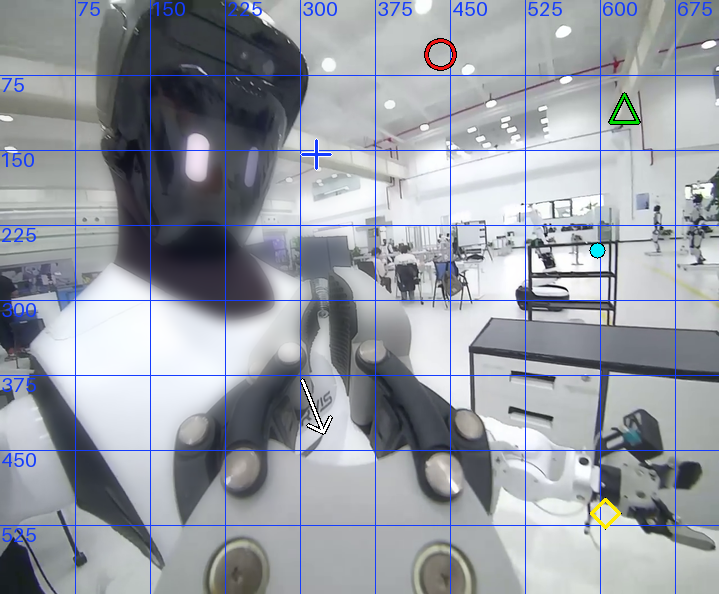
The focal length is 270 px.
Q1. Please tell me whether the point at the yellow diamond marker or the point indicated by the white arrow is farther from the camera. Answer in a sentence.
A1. That would be the point at the yellow diamond marker.

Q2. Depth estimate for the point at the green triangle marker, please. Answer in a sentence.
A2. I'd estimate 4.71 meters.

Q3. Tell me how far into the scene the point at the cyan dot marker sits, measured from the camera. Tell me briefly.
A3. 5.02 meters, roughly.

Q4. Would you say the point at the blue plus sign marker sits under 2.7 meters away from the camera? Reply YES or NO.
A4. NO

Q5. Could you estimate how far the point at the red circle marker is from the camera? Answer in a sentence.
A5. I'd estimate 4.34 meters.

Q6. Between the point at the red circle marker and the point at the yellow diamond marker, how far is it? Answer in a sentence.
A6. It's about 5.91 meters.

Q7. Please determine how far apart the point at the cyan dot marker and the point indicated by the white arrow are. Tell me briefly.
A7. Around 6.96 meters.

